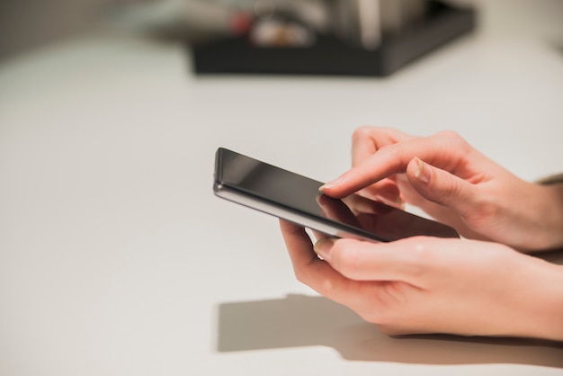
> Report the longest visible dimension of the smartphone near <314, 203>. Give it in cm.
Approximately 13.3 centimetres.
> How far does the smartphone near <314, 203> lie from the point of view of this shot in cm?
About 56.5 centimetres.
